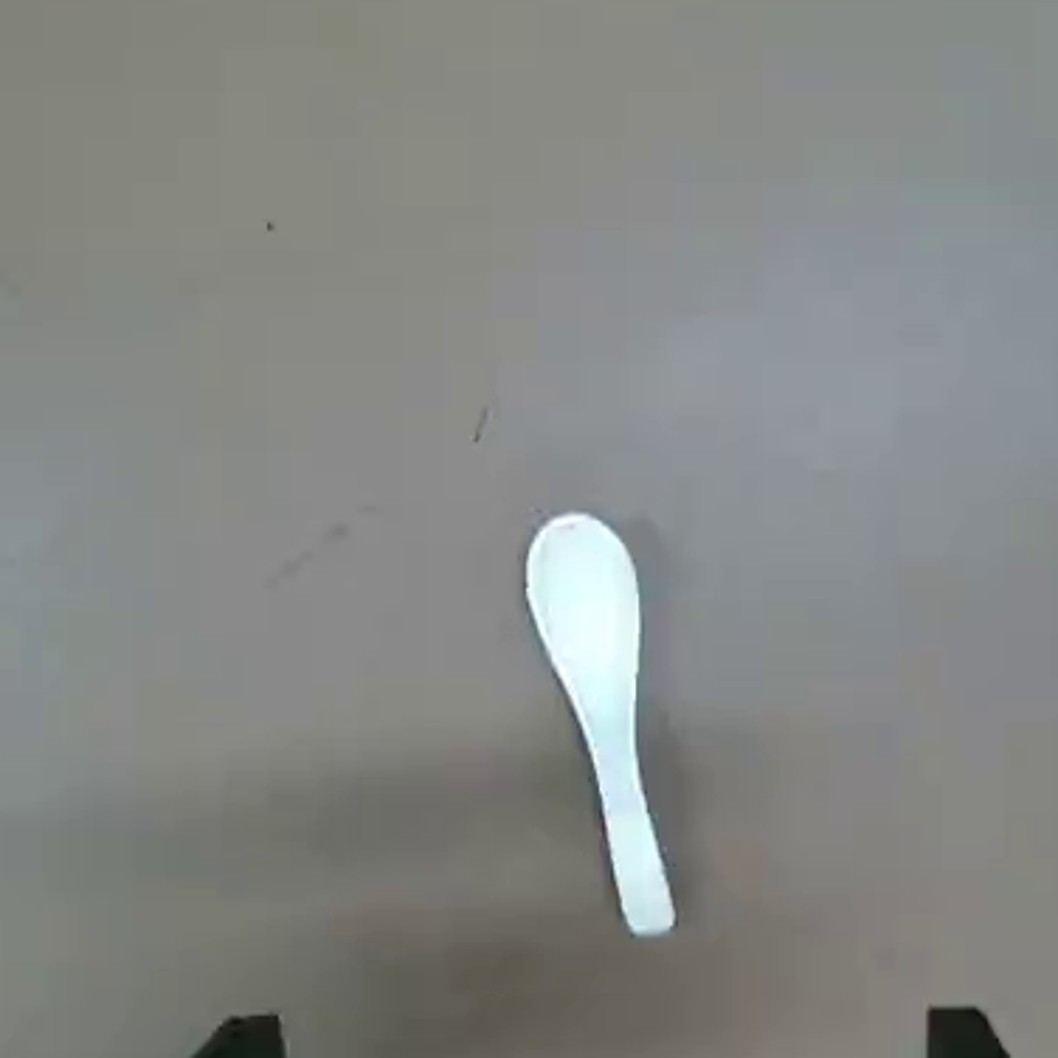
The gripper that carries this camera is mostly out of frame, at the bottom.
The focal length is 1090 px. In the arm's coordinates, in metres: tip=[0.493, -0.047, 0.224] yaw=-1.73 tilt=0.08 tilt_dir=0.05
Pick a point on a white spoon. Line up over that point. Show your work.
White spoon: at (581, 575)
Going straight down, the gripper lands at: (665, 775)
Error right in the image ≈ -0.026 m
Error up in the image ≈ 0.069 m
Image right, in the arm's axes = (cos(yaw), sin(yaw)) = (cos(-1.73), sin(-1.73)) = (-0.159, -0.987)
Image up, in the arm's axes = (-sin(yaw), cos(yaw)) = (0.987, -0.159)
Move = error right × image right + error up × image up = -0.026 × (-0.159, -0.987) + 0.069 × (0.987, -0.159) = (0.072, 0.015) m
New position = tip + move = (0.493, -0.047) + (0.072, 0.015) = (0.565, -0.032) m
Length of the move = √(0.072² + 0.015²) = 0.074 m
Lined up to begin with (within 0.02 m)? 0.074 ≥ 0.02, so no
